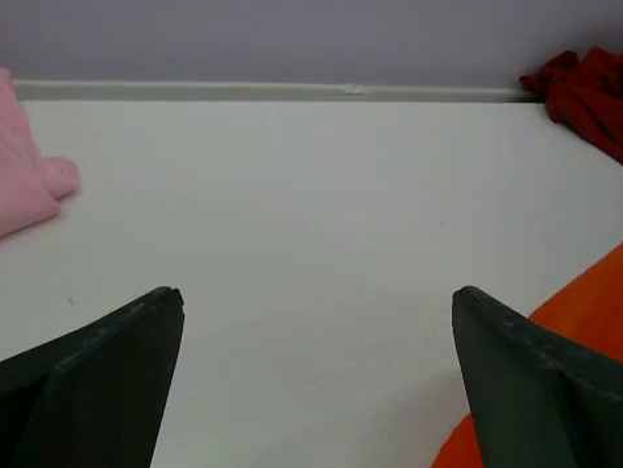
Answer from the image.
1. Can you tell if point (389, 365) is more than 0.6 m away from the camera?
no
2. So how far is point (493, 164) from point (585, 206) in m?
0.120 m
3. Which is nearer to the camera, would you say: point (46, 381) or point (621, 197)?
point (46, 381)
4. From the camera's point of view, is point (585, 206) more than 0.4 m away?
yes
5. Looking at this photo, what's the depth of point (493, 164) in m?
0.615 m
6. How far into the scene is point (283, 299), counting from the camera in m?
0.460 m
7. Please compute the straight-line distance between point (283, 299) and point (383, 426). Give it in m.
0.136 m
